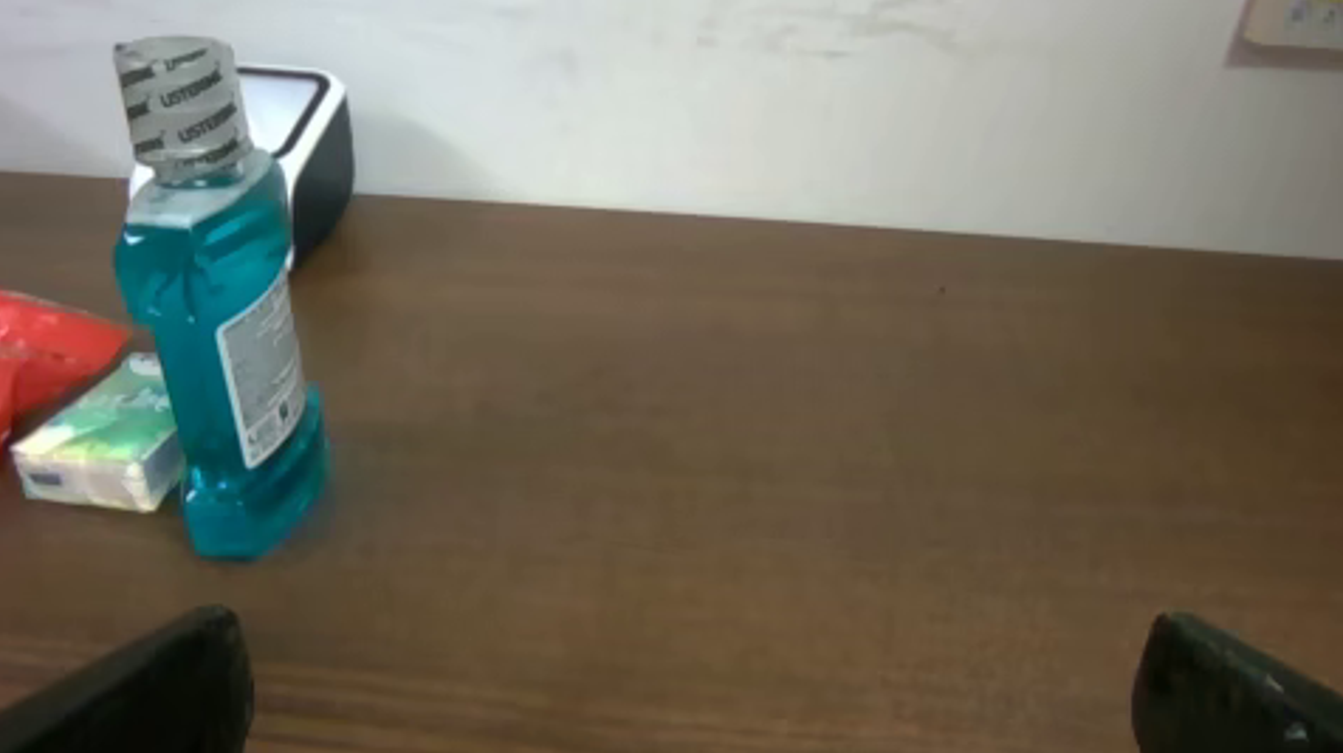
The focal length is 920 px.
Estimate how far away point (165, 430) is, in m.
0.347
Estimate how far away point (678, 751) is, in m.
0.273
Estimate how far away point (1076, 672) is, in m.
0.308
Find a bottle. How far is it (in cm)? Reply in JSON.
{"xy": [204, 238], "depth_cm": 27.1}
